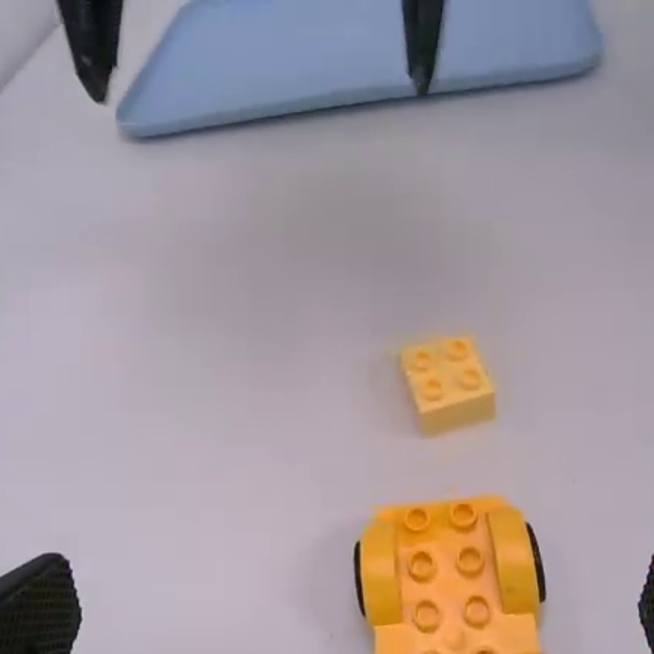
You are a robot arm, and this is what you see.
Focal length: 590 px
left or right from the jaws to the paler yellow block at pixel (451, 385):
Right
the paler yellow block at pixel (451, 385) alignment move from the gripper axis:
38 millimetres right, then 42 millimetres down
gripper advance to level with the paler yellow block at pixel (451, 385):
148 millimetres
